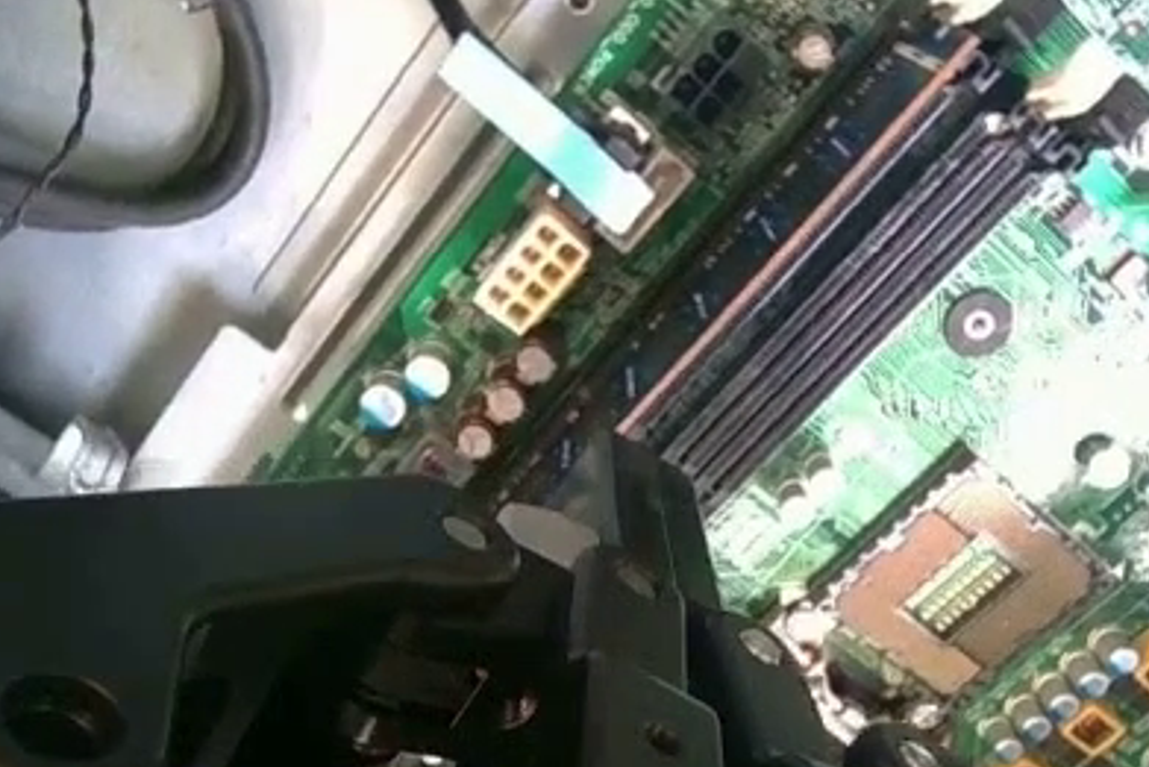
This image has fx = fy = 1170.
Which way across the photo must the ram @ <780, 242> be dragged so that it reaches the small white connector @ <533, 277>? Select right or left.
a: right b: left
b
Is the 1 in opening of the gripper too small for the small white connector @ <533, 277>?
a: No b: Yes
a
